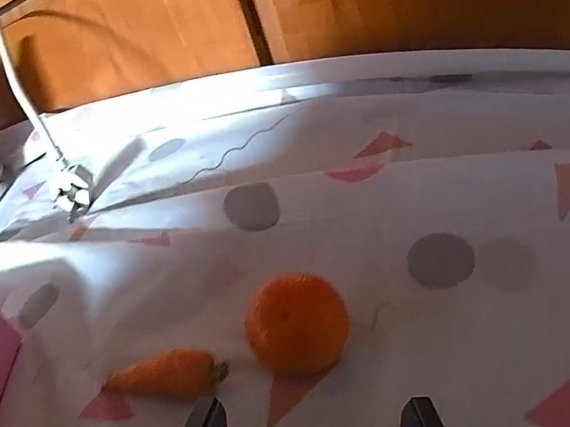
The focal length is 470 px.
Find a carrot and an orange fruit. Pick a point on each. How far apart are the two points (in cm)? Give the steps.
Carrot: at (179, 375), depth ≈ 17.7 cm
Orange fruit: at (294, 316), depth ≈ 16.6 cm
Offset in the image plane ≈ 5.1 cm
Depth offset = 17.7 - 16.6 = 1.1 cm
Total distance = sqrt(offset in the image plane^2 + depth offset^2) = sqrt(5.1^2 + 1.1^2) = 5.2 cm
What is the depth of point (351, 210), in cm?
22.5
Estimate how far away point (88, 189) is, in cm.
31.0
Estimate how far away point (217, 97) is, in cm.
34.4
